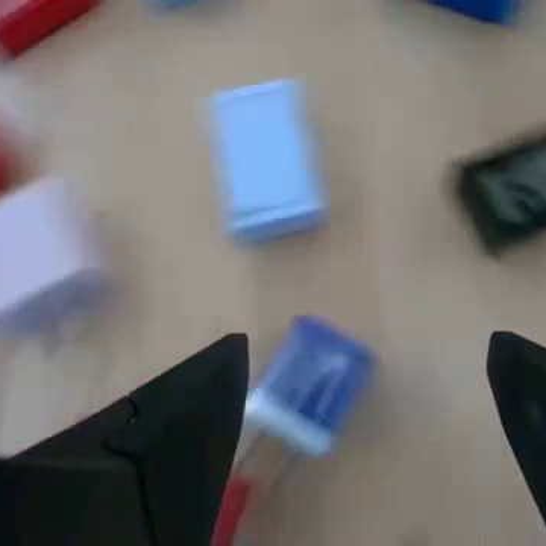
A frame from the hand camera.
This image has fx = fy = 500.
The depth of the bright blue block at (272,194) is 182 mm.
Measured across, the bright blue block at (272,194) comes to 37 mm.
